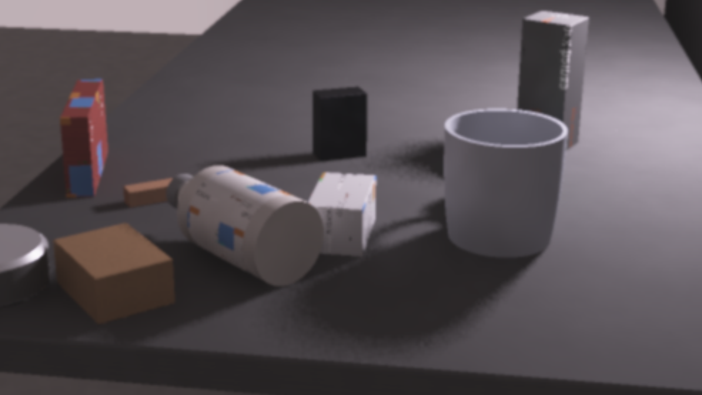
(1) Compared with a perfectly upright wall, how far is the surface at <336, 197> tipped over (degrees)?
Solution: 90 deg.
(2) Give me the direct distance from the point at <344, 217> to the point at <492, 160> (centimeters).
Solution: 12.5 cm.
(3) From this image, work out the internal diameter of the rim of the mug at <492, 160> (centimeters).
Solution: 9.2 cm.
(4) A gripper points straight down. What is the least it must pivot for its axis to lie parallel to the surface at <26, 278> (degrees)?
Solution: 0 deg.
